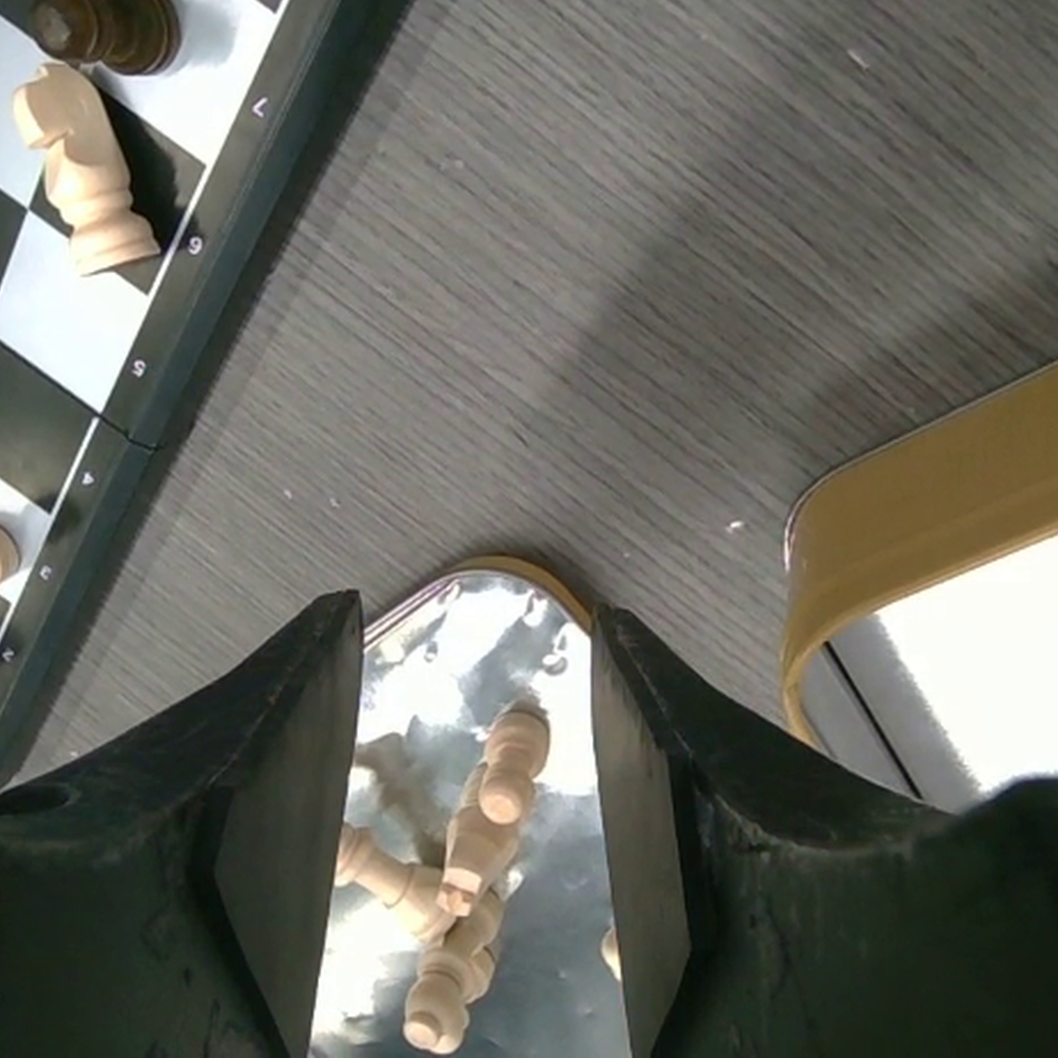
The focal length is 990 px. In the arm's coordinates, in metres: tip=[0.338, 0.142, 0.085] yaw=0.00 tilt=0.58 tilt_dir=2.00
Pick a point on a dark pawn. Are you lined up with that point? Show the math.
Dark pawn: at (108, 26)
Where the gripper would land: (563, 475)
Error right in the image ~ -0.076 m
Error up in the image ~ 0.087 m
Image right, in the arm's axes = (cos(yaw), sin(yaw)) = (cos(0.00), sin(0.00)) = (1.000, 0.000)
Image up, in the arm's axes = (-sin(yaw), cos(yaw)) = (0.000, 1.000)
Move = error right * image right + error up * image up = -0.076 * (1.000, 0.000) + 0.087 * (0.000, 1.000) = (-0.076, 0.087) m
Target = tip + move = (0.338, 0.142) + (-0.076, 0.087) = (0.262, 0.229) m
Distance to move = sqrt((-0.076)**2 + 0.087**2) = 0.116 m
Lined up (within 0.02 m)? 0.116 >= 0.02, so no
